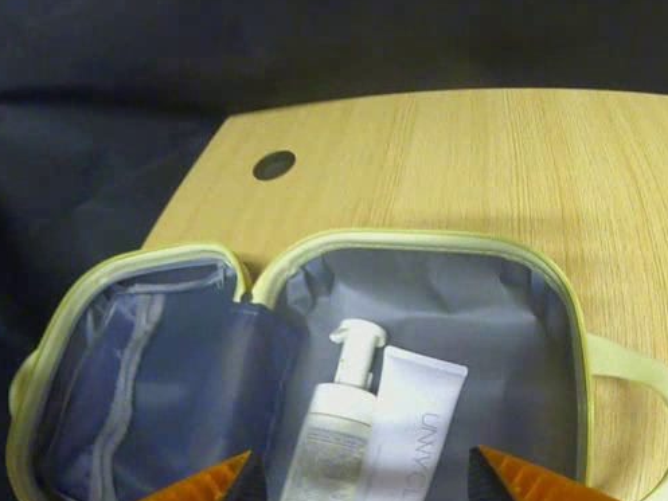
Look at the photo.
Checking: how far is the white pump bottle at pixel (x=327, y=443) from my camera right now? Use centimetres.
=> 22.7cm
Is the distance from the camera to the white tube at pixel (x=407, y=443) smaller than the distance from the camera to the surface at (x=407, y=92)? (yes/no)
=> yes
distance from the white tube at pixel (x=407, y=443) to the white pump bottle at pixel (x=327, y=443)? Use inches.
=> 1.9in
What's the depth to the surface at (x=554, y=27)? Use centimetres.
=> 35.0cm
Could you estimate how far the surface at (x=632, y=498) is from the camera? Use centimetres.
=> 18.0cm
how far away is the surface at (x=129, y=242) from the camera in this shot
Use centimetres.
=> 71.5cm
